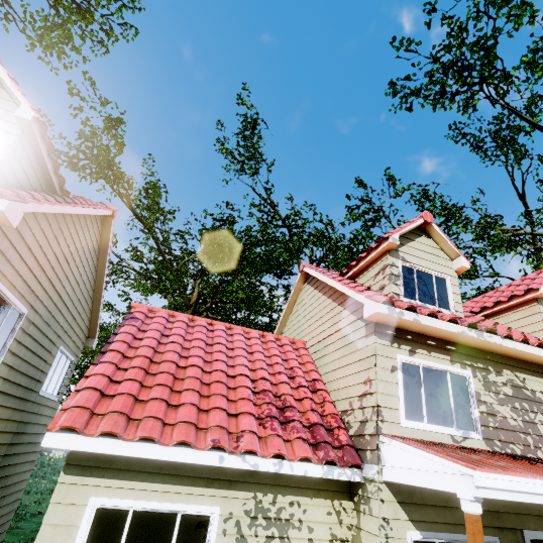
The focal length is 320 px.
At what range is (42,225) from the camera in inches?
270

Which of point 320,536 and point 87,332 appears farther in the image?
point 87,332

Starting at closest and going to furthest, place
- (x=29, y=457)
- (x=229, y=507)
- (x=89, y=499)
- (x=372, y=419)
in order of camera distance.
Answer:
(x=89, y=499) → (x=229, y=507) → (x=372, y=419) → (x=29, y=457)

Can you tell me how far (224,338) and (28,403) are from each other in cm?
528

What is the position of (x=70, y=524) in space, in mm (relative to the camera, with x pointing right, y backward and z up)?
(-2911, -4691, -3679)

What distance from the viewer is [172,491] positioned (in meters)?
5.22

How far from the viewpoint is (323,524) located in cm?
566

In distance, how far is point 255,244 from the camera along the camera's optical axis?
56.3 feet

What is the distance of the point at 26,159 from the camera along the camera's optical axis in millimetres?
6591

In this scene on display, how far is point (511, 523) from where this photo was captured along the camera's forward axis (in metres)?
5.79

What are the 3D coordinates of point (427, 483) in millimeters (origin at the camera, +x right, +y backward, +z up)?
(2276, -4524, -3103)

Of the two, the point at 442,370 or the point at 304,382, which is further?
the point at 304,382

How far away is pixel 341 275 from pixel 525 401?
5.43 metres

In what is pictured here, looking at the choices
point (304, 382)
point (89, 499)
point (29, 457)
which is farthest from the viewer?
point (29, 457)

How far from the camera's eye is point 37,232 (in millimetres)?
6748

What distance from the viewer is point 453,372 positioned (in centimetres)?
695

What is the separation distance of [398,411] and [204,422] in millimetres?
3677

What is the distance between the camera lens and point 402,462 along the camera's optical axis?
5.07 metres

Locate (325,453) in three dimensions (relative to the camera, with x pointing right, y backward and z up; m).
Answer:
(0.99, -5.76, -3.34)

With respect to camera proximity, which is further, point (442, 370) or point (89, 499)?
point (442, 370)

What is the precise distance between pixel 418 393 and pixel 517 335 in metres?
3.18

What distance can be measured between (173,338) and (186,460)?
133 inches

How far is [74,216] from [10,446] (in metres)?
5.93
